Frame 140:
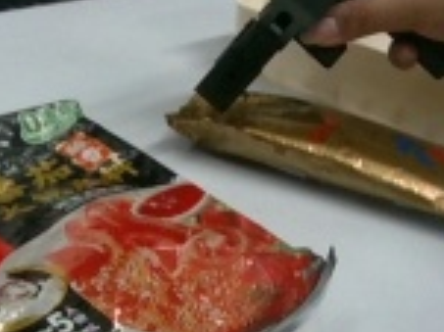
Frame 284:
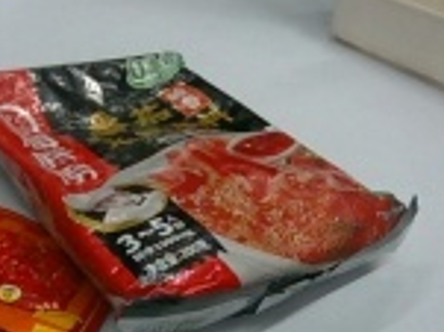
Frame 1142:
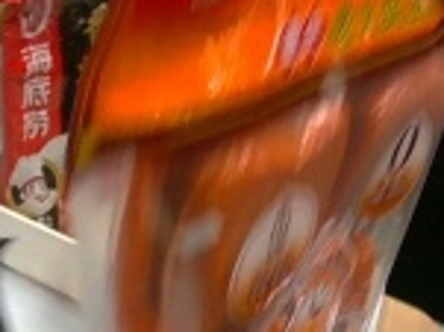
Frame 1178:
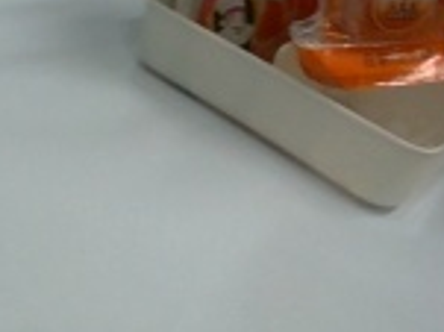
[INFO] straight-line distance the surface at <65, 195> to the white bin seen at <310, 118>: 158 millimetres.
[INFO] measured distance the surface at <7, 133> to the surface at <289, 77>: 168 millimetres.
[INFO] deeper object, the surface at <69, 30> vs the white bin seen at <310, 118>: The surface at <69, 30>.
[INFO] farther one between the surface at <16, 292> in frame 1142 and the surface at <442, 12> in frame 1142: The surface at <16, 292> in frame 1142.
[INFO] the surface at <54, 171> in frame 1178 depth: 329 millimetres.
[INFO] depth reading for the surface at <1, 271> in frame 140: 221 millimetres.
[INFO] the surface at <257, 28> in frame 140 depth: 350 millimetres.
